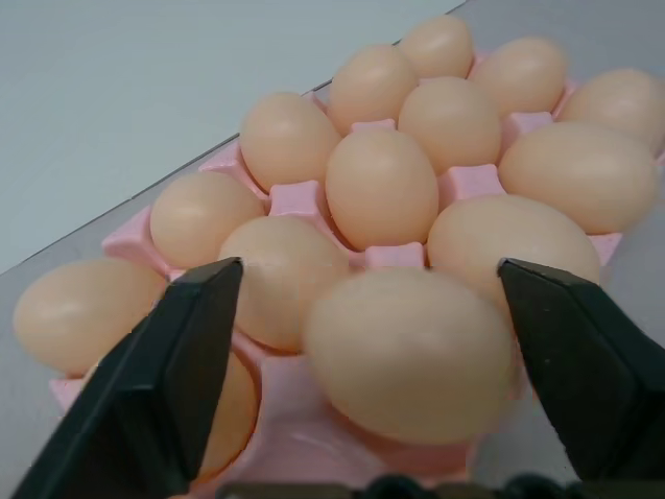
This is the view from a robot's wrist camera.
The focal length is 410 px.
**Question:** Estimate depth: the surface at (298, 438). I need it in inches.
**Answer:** approximately 4.0 in

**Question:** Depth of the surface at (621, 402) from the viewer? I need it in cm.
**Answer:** approximately 6.2 cm

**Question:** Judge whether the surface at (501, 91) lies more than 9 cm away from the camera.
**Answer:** yep

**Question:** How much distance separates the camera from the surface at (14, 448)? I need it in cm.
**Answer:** approximately 12.9 cm

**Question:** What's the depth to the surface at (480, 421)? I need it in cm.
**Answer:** approximately 8.9 cm

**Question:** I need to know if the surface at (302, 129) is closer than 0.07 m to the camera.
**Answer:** nope

